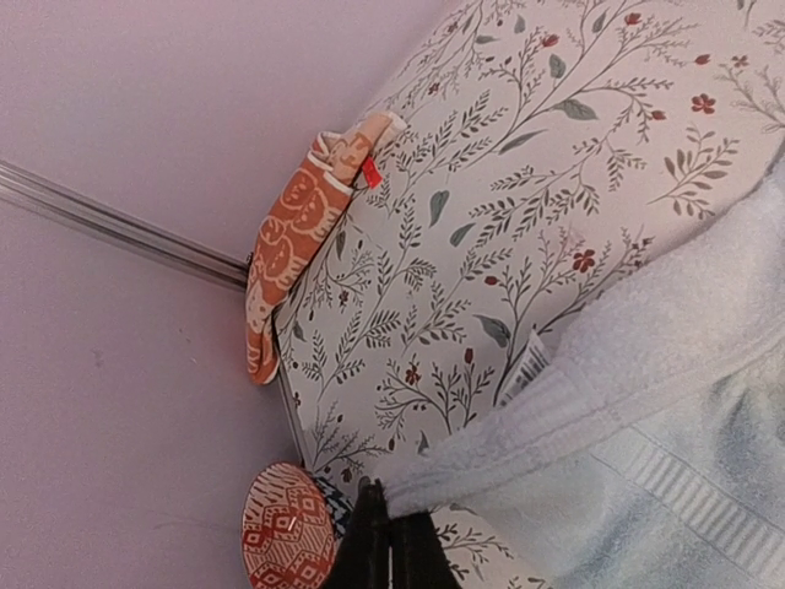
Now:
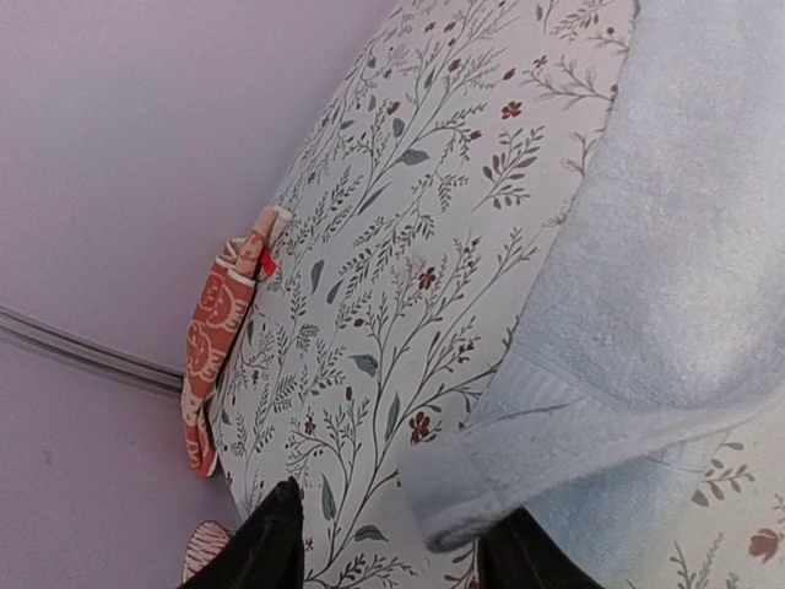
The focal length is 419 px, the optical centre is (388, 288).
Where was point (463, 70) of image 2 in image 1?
[644, 29]
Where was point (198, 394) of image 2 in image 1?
[269, 301]
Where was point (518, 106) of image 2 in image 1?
[711, 102]
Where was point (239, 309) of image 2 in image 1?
[332, 218]
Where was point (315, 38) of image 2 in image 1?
out of view
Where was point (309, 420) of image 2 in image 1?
[413, 369]
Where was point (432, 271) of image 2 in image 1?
[591, 255]
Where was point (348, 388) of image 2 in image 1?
[469, 350]
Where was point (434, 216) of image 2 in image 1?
[600, 192]
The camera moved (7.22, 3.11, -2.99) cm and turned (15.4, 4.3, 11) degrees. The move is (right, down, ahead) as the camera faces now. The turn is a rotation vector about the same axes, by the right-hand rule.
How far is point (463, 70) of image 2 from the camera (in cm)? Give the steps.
Same point in image 1: (644, 29)
Lens distortion: too large to triangulate
Depth ~ 31.4 cm
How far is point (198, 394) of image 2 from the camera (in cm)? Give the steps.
Same point in image 1: (269, 301)
Lens distortion: too large to triangulate
Depth ~ 41.6 cm
